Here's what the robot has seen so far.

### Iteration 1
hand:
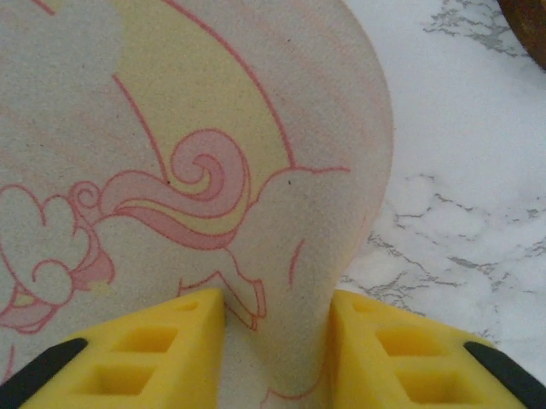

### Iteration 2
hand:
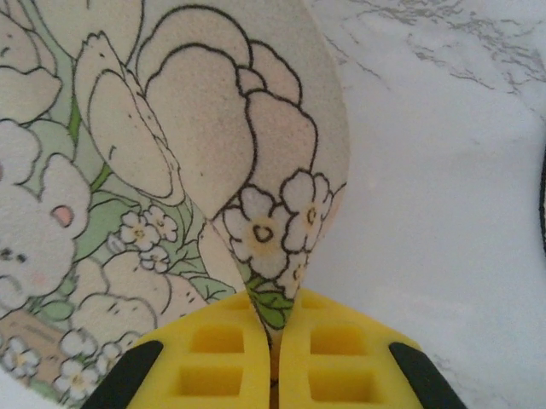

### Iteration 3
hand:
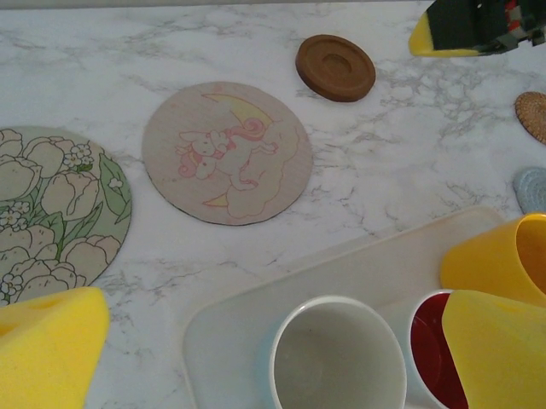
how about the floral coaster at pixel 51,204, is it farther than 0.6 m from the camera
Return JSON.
{"result": false}
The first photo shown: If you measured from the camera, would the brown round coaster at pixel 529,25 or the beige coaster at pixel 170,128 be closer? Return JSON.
{"result": "beige coaster"}
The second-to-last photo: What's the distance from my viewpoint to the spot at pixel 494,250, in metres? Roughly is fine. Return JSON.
{"result_m": 0.11}
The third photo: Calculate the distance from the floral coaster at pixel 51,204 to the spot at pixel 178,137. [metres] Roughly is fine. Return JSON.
{"result_m": 0.13}
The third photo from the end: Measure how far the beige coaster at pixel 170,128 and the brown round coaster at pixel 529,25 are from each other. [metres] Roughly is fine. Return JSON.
{"result_m": 0.11}
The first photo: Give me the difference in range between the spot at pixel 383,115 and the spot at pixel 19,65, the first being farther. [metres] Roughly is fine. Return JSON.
{"result_m": 0.02}
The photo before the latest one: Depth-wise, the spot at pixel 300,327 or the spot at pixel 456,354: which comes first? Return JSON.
{"result": "spot at pixel 300,327"}
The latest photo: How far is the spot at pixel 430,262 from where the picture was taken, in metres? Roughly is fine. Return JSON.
{"result_m": 0.35}
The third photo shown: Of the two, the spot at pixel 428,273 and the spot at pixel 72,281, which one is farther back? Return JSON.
{"result": "spot at pixel 428,273"}
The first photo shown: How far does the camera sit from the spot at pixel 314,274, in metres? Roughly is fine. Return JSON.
{"result_m": 0.09}
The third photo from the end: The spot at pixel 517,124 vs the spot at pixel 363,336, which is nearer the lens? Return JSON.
{"result": "spot at pixel 363,336"}
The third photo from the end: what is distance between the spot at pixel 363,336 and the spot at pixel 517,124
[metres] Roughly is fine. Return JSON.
{"result_m": 0.09}
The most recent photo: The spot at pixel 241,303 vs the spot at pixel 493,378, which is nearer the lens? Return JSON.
{"result": "spot at pixel 493,378"}
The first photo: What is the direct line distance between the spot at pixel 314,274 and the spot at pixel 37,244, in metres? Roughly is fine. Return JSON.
{"result_m": 0.07}
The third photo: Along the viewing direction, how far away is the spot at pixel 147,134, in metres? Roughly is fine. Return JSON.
{"result_m": 0.34}
